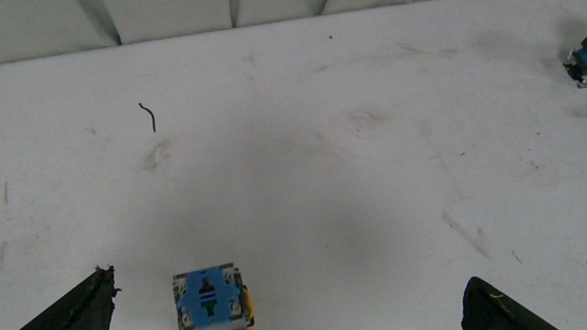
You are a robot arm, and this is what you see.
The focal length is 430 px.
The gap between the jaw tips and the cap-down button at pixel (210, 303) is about 11.9cm.
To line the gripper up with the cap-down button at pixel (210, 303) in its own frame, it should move 2.6cm to the left and 8.9cm down.
